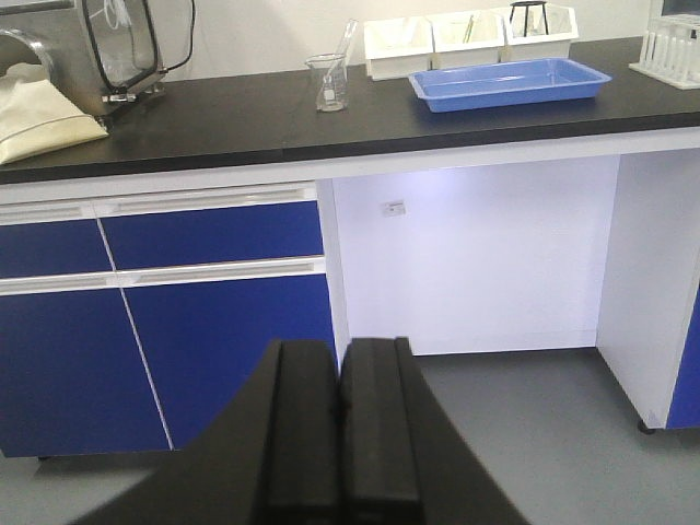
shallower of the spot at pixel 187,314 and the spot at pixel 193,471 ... The spot at pixel 193,471
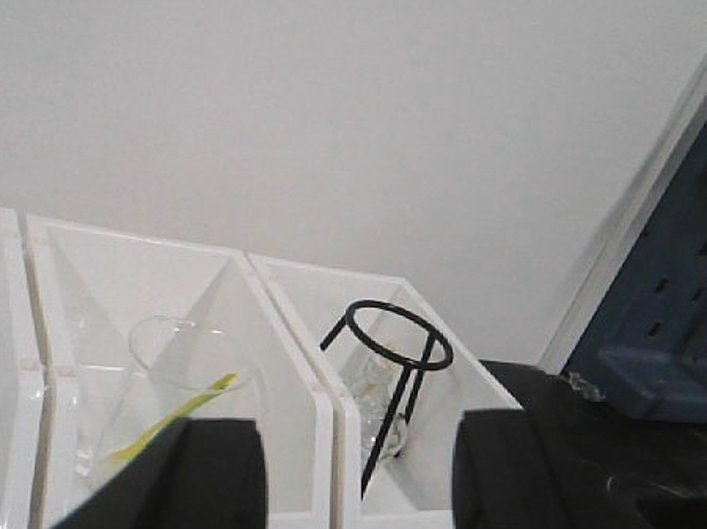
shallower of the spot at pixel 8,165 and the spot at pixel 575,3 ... The spot at pixel 8,165
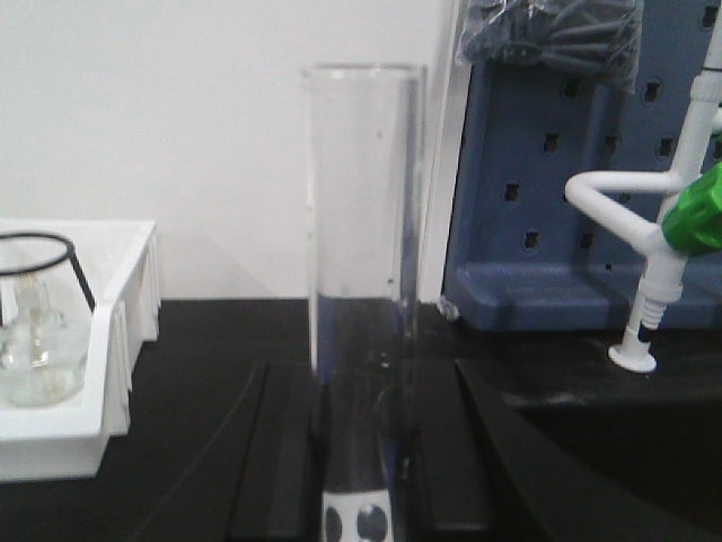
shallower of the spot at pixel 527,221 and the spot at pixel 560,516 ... The spot at pixel 560,516
